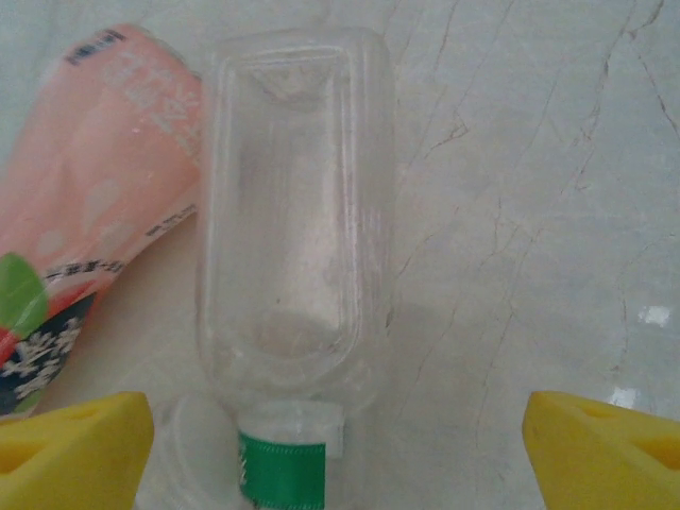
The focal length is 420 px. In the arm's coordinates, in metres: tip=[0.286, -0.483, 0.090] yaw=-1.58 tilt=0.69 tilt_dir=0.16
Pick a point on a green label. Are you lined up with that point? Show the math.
Green label: pixel (283, 472)
Going straight down, the gripper lands at: (348, 402)
Error right in the image ≈ -0.019 m
Error up in the image ≈ -0.019 m
Image right, in the arm's axes = (cos(yaw), sin(yaw)) = (cos(-1.58), sin(-1.58)) = (-0.009, -1.000)
Image up, in the arm's axes = (-sin(yaw), cos(yaw)) = (1.000, -0.009)
Move = error right × image right + error up × image up = -0.019 × (-0.009, -1.000) + (-0.019) × (1.000, -0.009) = (-0.019, 0.019) m
Goal = tip + move = (0.286, -0.483) + (-0.019, 0.019) = (0.267, -0.464) m
Distance to move = √((-0.019)² + 0.019²) = 0.027 m
Lined up (within 0.02 m)? 0.027 ≥ 0.02, so no
